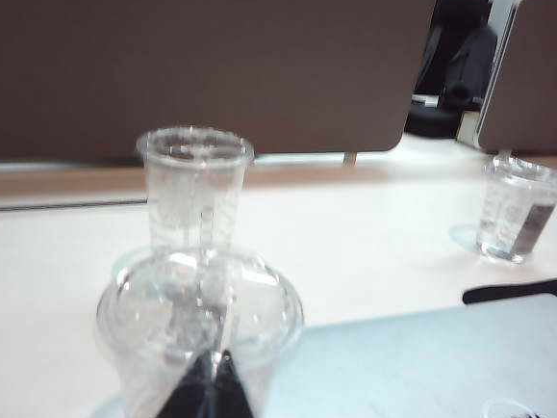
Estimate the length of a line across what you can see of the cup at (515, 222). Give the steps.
Real span ≈ 11.9 cm
Opposite edges: (511, 260), (523, 161)
Span in pixels = √((523 - 511)² + (260 - 161)²) = 100 px
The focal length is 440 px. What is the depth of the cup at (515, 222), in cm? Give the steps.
Distance from the camera = focal length · real span / span in pixels = 440 · 11.9 / 100 = 52.4 cm
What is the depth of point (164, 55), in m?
0.611
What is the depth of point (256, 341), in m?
0.185
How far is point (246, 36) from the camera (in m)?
0.636
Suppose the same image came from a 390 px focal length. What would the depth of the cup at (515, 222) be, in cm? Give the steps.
Distance from the camera = focal length · real span / span in pixels = 390 · 11.9 / 100 = 46.4 cm
